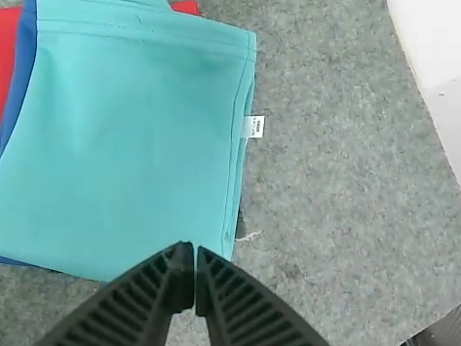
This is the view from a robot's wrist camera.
In the real world, how wide is the teal shirt?
0.134 m

Using depth, how far is the teal shirt near column 120, row 167 from the small white tag near column 251, row 123?
0.082 m

Let me know the depth of the small white tag.
0.266 m

